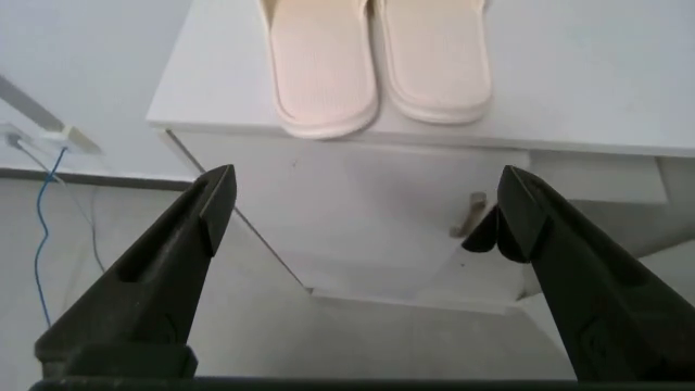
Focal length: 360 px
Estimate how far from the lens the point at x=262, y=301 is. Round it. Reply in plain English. From the viewpoint of this photo, the point at x=262, y=301 is 94cm away.
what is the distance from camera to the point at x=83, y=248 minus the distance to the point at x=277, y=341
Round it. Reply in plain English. From the viewpoint, the point at x=83, y=248 is farther than the point at x=277, y=341 by approximately 14cm.
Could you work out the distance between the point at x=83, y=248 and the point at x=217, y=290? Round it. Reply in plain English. In the real scene, the point at x=83, y=248 and the point at x=217, y=290 are separated by 45cm, point to point.
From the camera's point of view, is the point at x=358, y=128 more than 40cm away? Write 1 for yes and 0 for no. 0
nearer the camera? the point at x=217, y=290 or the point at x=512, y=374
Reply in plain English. For the point at x=217, y=290 versus the point at x=512, y=374, closer to the camera is the point at x=512, y=374.
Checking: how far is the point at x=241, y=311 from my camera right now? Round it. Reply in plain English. From where the picture was taken, the point at x=241, y=311 is about 94cm away.
